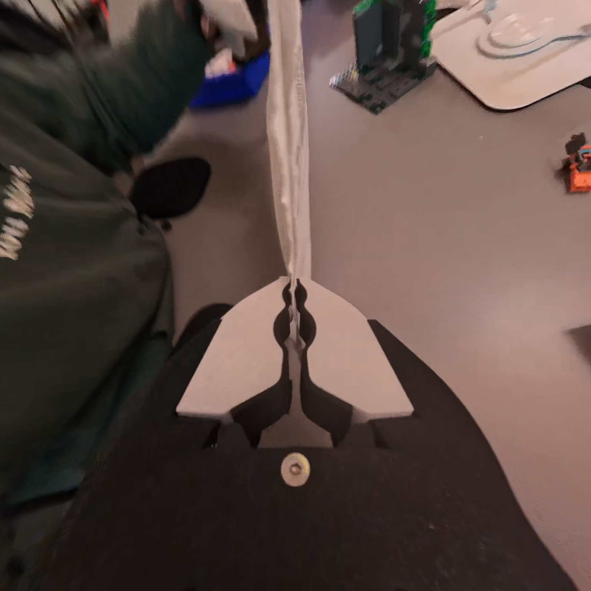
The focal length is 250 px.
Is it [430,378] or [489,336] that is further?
[489,336]

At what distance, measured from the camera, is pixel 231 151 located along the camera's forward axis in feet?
1.448

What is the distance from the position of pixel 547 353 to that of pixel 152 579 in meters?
0.274

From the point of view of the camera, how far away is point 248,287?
322 mm

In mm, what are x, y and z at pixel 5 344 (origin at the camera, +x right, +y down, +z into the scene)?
(-233, 39, 199)

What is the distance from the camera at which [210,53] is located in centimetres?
33.4

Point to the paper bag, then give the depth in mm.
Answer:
(289,153), 124 mm

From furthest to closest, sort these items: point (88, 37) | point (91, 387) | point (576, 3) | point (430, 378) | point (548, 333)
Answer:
point (88, 37)
point (576, 3)
point (91, 387)
point (548, 333)
point (430, 378)

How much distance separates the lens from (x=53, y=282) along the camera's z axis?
23.4cm

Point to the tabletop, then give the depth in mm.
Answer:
(432, 243), 261 mm

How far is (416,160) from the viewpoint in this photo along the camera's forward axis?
305mm

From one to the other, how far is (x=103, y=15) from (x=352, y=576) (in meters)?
2.235

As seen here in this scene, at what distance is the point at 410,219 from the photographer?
0.280 metres

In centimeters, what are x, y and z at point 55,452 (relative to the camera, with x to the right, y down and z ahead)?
(-24.0, 15.7, 24.8)

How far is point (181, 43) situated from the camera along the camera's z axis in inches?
12.56

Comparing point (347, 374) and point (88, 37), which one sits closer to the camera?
point (347, 374)

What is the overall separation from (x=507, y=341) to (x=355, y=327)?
19.7 centimetres

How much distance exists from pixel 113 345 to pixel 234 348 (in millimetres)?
260

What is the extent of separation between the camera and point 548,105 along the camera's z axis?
27.4 centimetres
